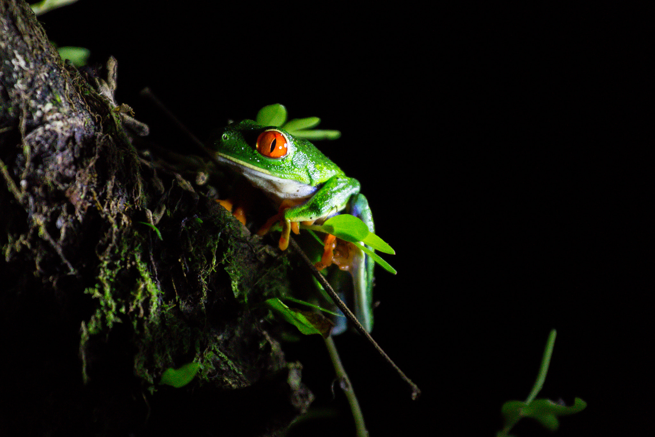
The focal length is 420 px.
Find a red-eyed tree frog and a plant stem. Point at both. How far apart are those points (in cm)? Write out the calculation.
Red-eyed tree frog: at (304, 196), depth ≈ 8.7 cm
Plant stem: at (352, 317), depth ≈ 7.6 cm
Gap in the image plane ≈ 2.4 cm
Depth gap = 8.7 − 7.6 = 1.1 cm
Total distance = √(gap in the image plane² + depth gap²) = √(2.4² + 1.1²) = 2.6 cm
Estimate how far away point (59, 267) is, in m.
0.064
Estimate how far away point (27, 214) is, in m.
0.061
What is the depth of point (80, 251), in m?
0.064
